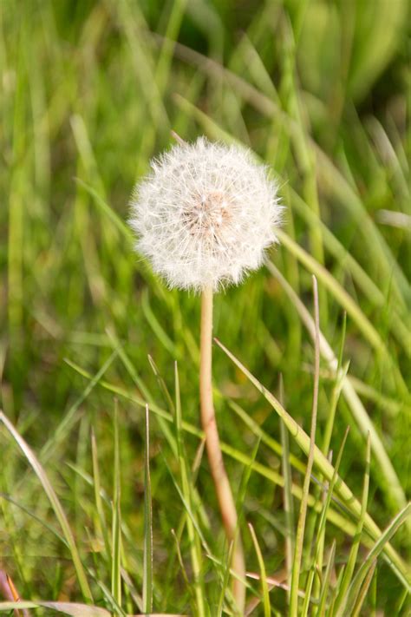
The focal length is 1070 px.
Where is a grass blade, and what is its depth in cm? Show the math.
Pixel: (352, 401)
Opposite edges: (270, 262), (404, 503)
Apparent size = sqrt((404 - 270)^2 + (503 - 262)^2) = 276 px
Actual size ≈ 8.7 cm
Distance = focal length * actual size / apparent size = 1070 * 8.7 / 276 = 33.7 cm
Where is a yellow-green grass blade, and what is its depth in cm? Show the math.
Pixel: (226, 449)
Opposite edges: (70, 361), (367, 538)
Apparent size = sqrt((367 - 70)^2 + (538 - 361)^2) = 346 px
Actual size ≈ 10.9 cm
Distance = focal length * actual size / apparent size = 1070 * 10.9 / 346 = 33.7 cm
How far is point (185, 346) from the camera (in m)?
0.389
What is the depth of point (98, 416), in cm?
40.1
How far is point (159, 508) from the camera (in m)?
0.371
